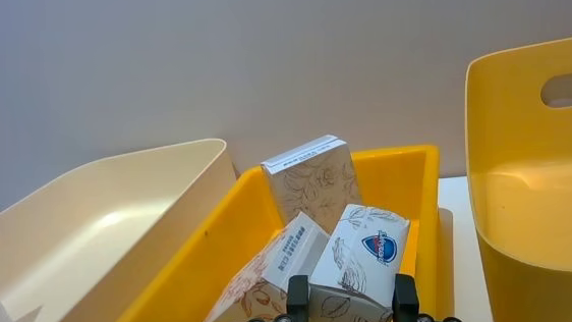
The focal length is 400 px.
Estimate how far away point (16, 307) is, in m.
0.409
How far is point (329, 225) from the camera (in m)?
0.304
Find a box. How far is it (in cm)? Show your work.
Location: (312, 180)
Endpoints: (277, 203), (355, 173)
Size in pixels = sqrt((355 - 277)^2 + (203 - 173)^2) = 84 px
Actual size: about 6.2 cm
Distance from the camera = focal length * actual size / size in pixels = 400 * 6.2 / 84 = 29.5 cm
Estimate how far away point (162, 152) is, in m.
0.492
